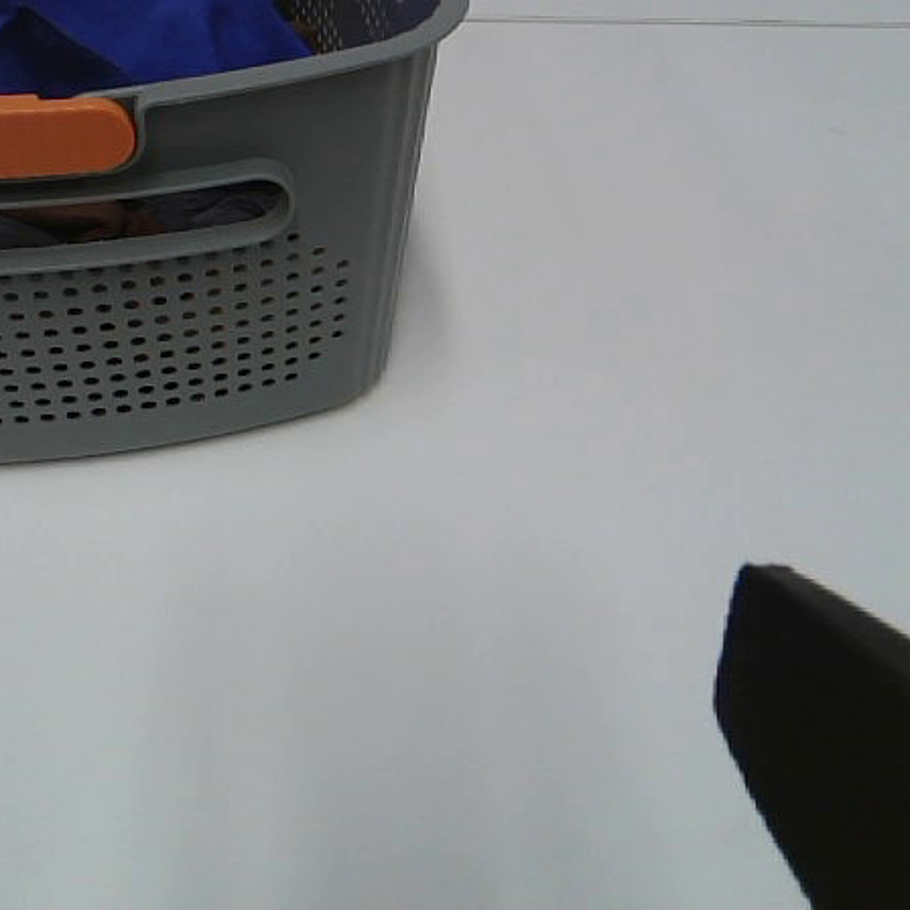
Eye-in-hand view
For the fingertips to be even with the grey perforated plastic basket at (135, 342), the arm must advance 0.266 m.
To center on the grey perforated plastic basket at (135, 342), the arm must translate left.
